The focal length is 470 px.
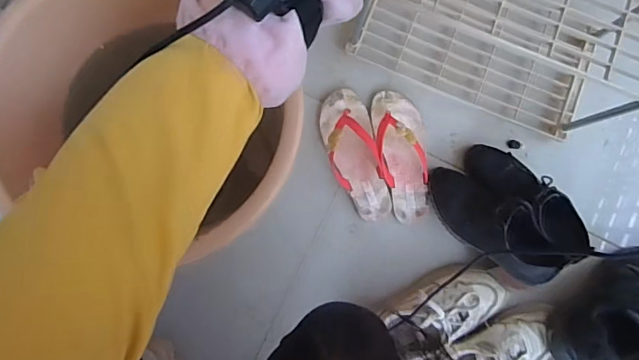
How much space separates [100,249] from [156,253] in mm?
30

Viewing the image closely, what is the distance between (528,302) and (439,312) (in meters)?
0.185

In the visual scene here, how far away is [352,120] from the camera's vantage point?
0.790 m

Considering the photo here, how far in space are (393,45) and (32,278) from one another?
2.303 ft

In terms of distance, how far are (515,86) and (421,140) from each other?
0.652 feet

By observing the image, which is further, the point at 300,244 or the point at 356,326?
the point at 300,244

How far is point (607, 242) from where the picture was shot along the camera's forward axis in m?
0.785

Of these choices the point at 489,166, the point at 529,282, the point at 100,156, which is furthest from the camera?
the point at 489,166

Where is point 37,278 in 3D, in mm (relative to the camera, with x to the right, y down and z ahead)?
(-131, 45, 235)

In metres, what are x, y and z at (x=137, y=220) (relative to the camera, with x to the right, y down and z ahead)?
(-0.094, 0.021, 0.256)

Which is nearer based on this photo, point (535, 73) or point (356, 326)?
point (356, 326)

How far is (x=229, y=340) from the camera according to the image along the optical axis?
795 millimetres

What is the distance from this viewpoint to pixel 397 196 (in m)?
0.808

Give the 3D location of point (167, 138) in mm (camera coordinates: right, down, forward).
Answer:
(-84, -23, 272)

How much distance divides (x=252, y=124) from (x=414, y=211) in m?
0.537

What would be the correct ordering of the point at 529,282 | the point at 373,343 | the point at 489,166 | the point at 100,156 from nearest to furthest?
the point at 100,156, the point at 373,343, the point at 529,282, the point at 489,166

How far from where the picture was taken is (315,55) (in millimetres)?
804

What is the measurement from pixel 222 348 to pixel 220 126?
1.941 feet

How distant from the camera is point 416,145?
0.784 metres

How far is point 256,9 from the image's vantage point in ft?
0.904

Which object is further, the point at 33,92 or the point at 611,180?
the point at 611,180

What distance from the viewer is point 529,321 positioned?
2.504 feet

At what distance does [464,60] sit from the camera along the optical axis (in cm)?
82.3
